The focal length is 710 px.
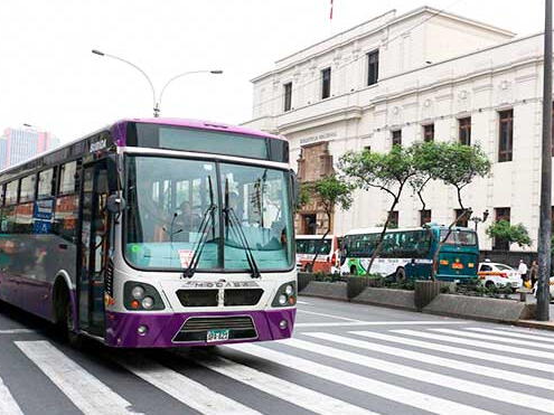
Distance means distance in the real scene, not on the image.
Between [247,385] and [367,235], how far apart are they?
99.2ft

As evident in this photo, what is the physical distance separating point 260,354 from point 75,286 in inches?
110

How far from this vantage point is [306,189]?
153ft

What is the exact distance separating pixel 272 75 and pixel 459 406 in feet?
194

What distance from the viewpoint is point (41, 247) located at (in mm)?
11728

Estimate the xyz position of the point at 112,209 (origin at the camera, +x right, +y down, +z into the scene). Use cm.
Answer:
(-189, 3, 822)

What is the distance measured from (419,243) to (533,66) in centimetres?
1208

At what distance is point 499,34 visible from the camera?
5011 cm

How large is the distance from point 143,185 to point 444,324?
1016 cm

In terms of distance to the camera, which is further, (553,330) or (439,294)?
(439,294)

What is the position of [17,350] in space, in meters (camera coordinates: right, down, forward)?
(-3.70, 2.04, 10.23)

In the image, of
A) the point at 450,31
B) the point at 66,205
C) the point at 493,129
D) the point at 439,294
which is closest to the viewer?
the point at 66,205

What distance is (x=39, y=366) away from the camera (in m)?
9.01

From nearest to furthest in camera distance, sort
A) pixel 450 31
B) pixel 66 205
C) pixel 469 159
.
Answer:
1. pixel 66 205
2. pixel 469 159
3. pixel 450 31

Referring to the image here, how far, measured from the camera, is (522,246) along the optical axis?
3620cm

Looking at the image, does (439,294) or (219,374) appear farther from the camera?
(439,294)

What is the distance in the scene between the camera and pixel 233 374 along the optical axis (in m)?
8.67

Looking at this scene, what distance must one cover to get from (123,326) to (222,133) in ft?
9.04

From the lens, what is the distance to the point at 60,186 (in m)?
11.0

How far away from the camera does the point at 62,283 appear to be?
35.3 ft

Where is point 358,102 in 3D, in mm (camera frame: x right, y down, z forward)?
(5911, -7610, 51200)

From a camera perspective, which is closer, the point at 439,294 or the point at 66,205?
the point at 66,205

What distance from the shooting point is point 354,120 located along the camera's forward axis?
168ft
